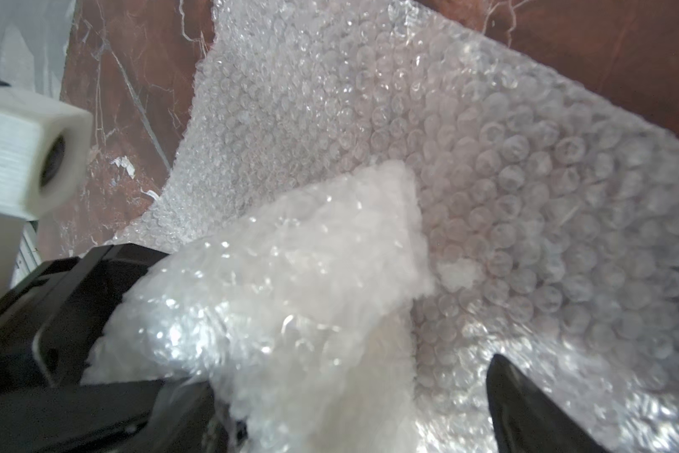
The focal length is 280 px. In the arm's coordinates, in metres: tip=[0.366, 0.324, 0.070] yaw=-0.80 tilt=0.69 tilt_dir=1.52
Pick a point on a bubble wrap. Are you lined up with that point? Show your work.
Bubble wrap: at (600, 239)
Spot straight below the gripper: (416, 313)
Offset right in the picture ≈ 0.074 m
Offset up in the picture ≈ 0.039 m
Picture right, in the arm's axes = (cos(yaw), sin(yaw)) = (cos(-0.80), sin(-0.80)) = (0.697, -0.717)
Picture up, in the arm's axes = (-sin(yaw), cos(yaw)) = (0.717, 0.697)
Move = offset right * picture right + offset up * picture up = 0.074 * (0.697, -0.717) + 0.039 * (0.717, 0.697) = (0.080, -0.026) m
New position = tip + move = (0.366, 0.324) + (0.080, -0.026) = (0.446, 0.298) m
Distance to move = sqrt(0.080^2 + (-0.026)^2) = 0.084 m
Lined up (within 0.02 m)? 0.084 >= 0.02, so no
